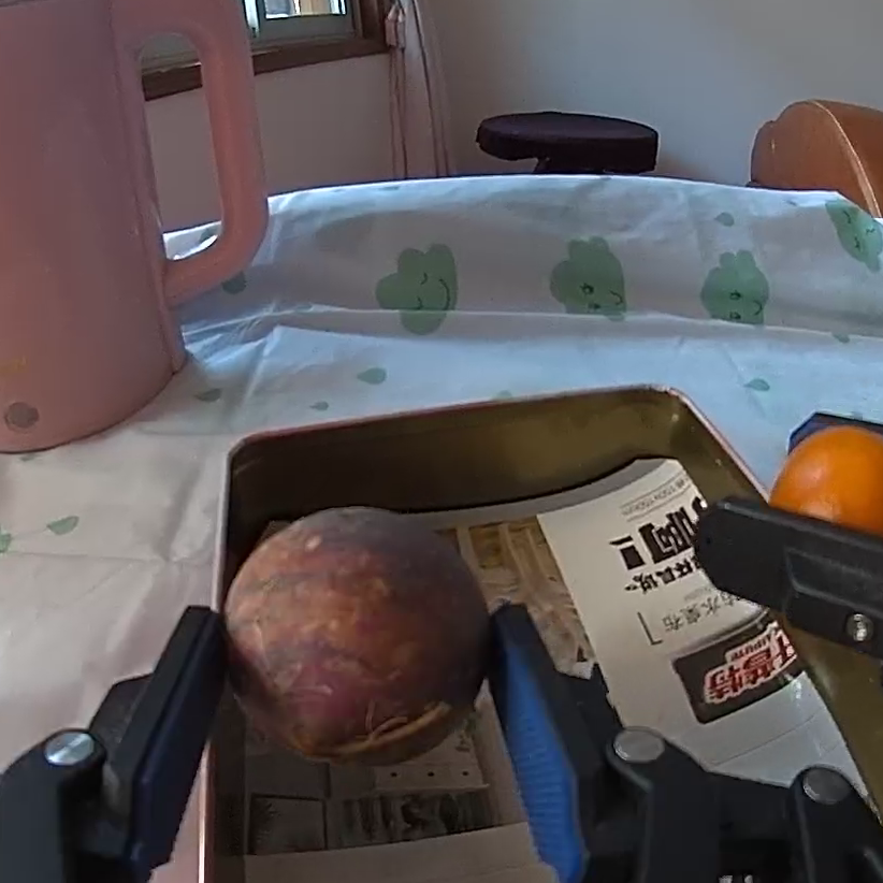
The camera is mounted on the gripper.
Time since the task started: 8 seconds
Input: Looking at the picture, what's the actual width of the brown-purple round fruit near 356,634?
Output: Probably around 4.4 centimeters.
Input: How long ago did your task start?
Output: 8 seconds ago.
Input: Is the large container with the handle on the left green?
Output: No, it's pink.
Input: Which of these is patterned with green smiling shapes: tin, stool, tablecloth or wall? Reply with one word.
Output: Tablecloth
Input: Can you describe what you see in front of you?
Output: I'm holding a round, brownish-purple object over an open metal tin lined with printed paper. The tin is on a table with a white cloth patterned with green smiling shapes, with a large pink container with a handle on the left and a round orange object on the right. A dark stool and a window are in the background.
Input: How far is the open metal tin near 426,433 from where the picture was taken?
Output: Its depth is about 20.6 centimeters.
